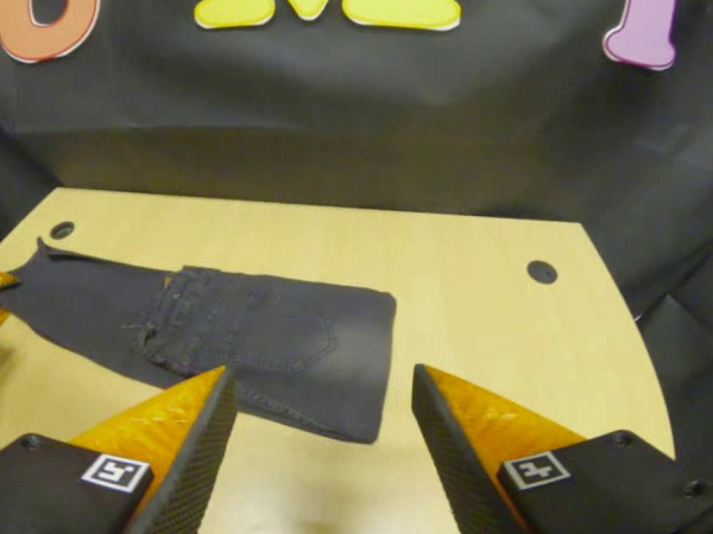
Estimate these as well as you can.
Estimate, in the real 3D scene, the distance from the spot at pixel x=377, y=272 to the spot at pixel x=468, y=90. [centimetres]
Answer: I'd say 31.5 centimetres.
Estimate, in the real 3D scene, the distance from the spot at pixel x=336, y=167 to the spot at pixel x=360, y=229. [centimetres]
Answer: I'd say 12.0 centimetres.
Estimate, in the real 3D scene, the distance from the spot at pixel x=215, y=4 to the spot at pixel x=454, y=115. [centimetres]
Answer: I'd say 37.8 centimetres.
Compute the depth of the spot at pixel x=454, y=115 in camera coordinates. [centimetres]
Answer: It's 47.5 centimetres away.
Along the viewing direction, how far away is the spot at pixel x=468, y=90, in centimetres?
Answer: That's 44.1 centimetres.
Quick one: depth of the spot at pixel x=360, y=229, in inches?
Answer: Roughly 24.3 inches from the viewpoint.
